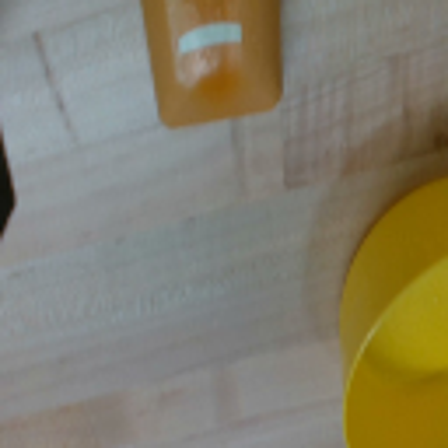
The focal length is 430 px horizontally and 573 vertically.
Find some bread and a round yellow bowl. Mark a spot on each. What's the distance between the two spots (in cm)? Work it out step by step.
Bread: pixel (211, 61), depth ≈ 13.5 cm
Round yellow bowl: pixel (407, 323), depth ≈ 22.4 cm
Gap in the image plane ≈ 12.4 cm
Depth gap = 22.4 − 13.5 = 8.9 cm
Total distance = √(gap in the image plane² + depth gap²) = √(12.4² + 8.9²) = 15.3 cm
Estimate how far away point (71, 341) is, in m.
0.216
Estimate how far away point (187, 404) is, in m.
0.239
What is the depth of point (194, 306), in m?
0.210
